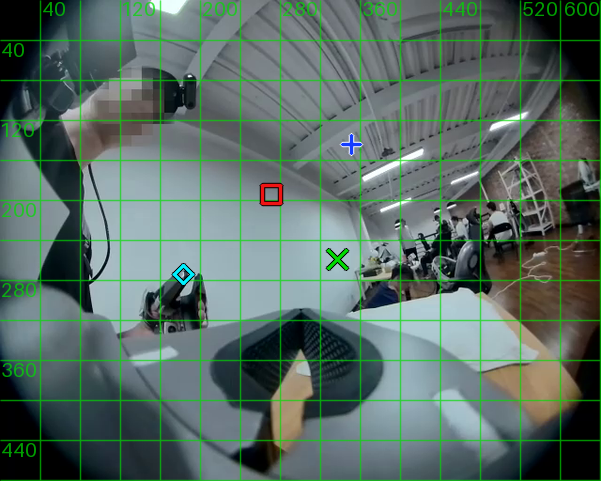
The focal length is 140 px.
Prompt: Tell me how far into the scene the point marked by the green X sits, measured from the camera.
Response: 2.67m

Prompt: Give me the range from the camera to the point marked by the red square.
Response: 1.76m

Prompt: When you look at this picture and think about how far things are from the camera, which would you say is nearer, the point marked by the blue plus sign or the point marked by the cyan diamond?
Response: the point marked by the cyan diamond

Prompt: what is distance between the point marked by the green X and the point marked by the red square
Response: 1.71m

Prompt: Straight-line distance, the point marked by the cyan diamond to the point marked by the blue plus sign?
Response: 2.91m

